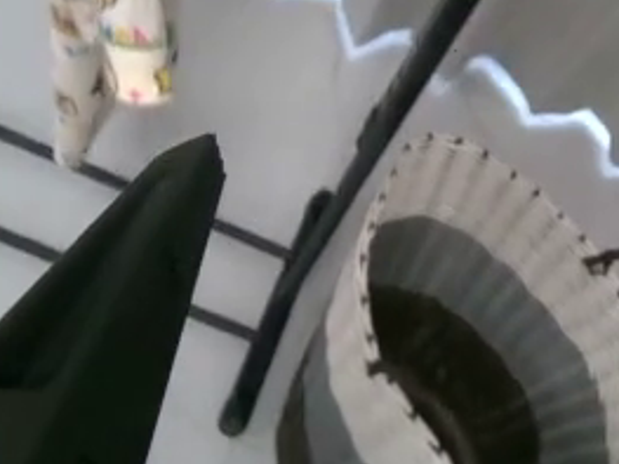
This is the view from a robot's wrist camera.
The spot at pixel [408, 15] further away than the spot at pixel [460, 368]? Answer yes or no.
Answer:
yes
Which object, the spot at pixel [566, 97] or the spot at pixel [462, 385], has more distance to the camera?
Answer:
the spot at pixel [566, 97]
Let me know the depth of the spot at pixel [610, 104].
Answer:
around 1473 millimeters
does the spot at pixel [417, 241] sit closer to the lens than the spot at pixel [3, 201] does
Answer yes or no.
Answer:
yes
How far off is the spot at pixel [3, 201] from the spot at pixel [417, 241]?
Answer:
around 600 millimeters
